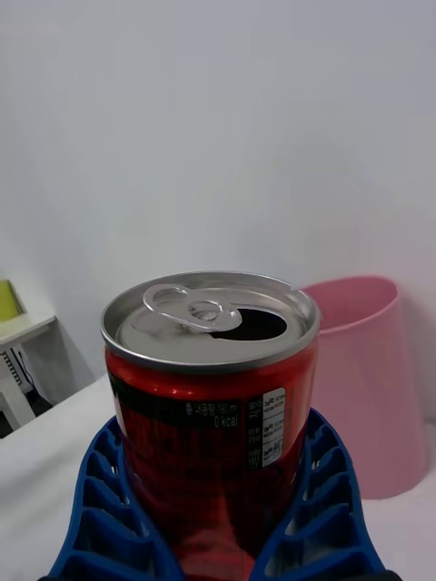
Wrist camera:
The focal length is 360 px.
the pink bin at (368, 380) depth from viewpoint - 36.4 cm
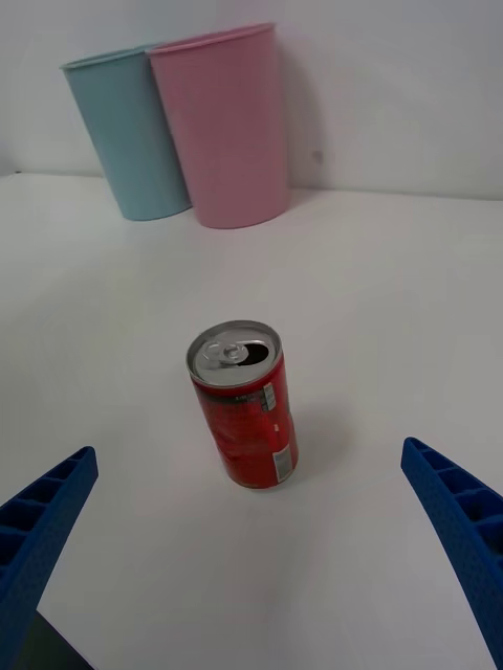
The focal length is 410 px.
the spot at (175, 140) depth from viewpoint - 54.5 cm
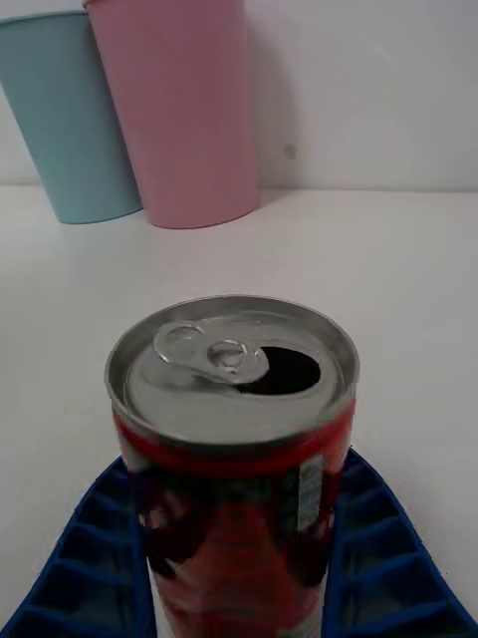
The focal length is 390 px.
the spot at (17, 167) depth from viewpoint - 78.5 cm
